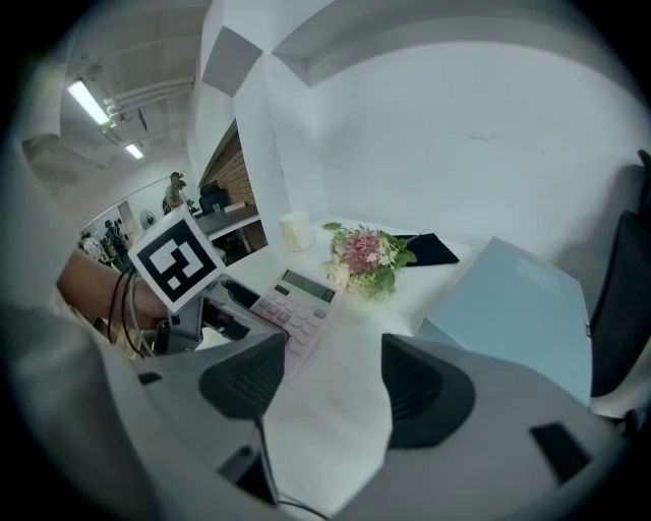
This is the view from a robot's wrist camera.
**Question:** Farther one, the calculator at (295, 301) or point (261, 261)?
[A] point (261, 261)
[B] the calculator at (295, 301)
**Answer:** A

